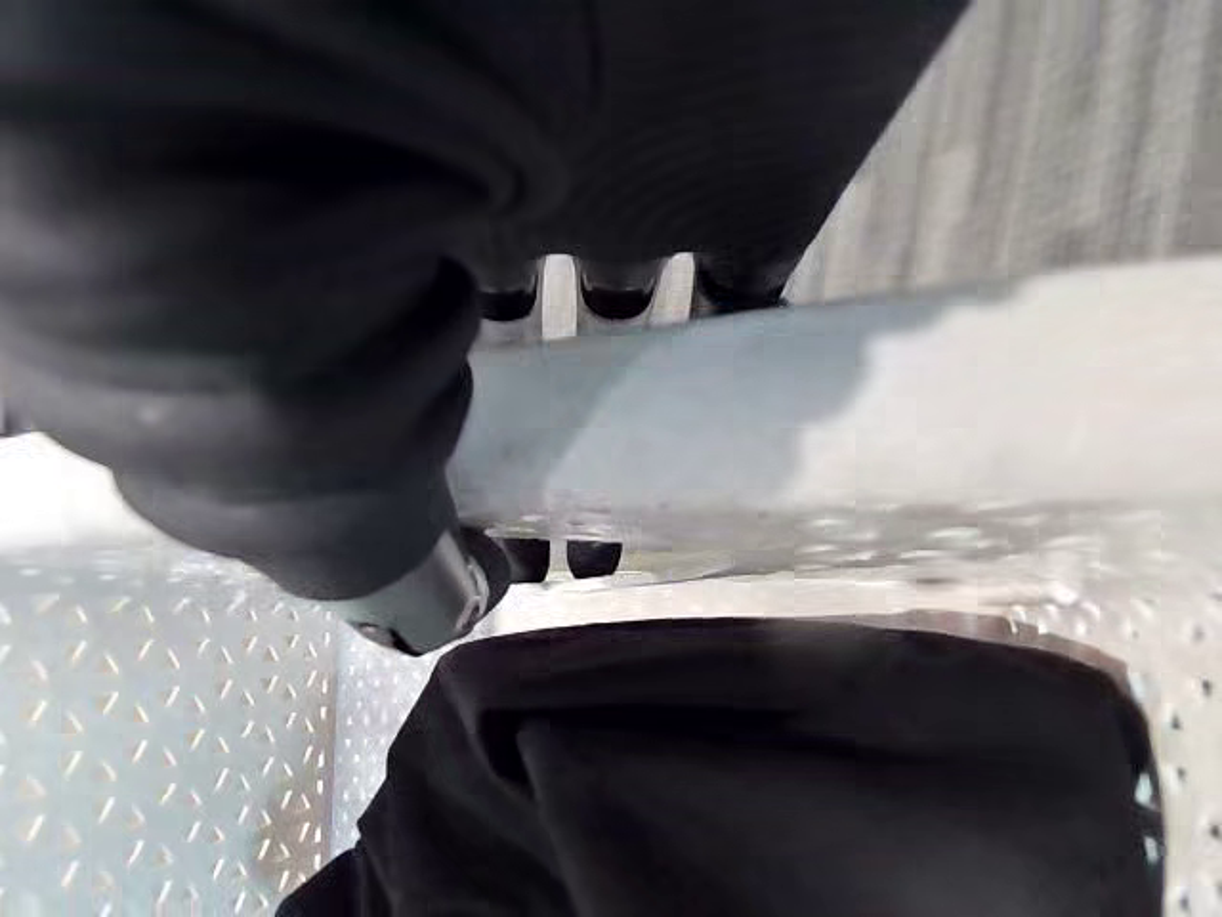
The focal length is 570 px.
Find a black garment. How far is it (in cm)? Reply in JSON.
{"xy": [764, 786], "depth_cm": 12.4}
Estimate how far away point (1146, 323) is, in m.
0.069
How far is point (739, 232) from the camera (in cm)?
7.7
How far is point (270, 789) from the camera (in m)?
0.270
